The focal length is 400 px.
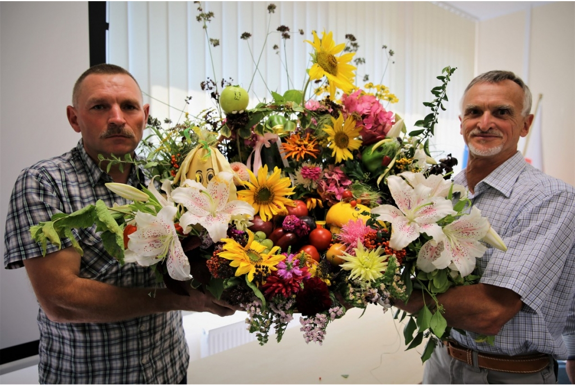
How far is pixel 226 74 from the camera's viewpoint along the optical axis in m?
2.77

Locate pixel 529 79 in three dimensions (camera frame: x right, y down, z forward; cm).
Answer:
(285, -133, 475)

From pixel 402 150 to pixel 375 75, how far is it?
291 cm

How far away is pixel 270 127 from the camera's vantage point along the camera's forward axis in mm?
1095

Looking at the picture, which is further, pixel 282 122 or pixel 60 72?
pixel 60 72

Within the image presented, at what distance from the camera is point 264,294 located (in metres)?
0.85

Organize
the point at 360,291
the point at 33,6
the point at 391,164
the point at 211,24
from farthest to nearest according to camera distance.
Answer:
the point at 211,24 → the point at 33,6 → the point at 391,164 → the point at 360,291

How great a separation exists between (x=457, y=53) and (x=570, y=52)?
3.75 ft

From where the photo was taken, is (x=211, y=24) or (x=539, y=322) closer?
(x=539, y=322)

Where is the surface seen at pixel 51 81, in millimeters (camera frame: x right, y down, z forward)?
(-1208, -569, 2066)

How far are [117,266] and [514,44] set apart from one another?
521cm

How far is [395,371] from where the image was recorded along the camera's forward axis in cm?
154

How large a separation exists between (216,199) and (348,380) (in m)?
0.97

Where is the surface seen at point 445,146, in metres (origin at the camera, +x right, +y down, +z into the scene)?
(1.75, -0.51, 4.48)

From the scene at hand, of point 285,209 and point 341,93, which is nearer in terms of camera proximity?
point 285,209

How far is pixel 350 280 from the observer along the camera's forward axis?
89cm

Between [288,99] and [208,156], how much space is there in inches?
11.7

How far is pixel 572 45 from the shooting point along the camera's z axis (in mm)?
4375

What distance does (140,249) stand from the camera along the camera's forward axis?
2.75ft

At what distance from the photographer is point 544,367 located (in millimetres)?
1294

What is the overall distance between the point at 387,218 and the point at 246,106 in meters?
0.48

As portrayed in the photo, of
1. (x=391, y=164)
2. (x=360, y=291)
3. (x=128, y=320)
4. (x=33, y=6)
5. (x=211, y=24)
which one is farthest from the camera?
(x=211, y=24)

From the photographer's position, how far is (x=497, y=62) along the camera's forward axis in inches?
193
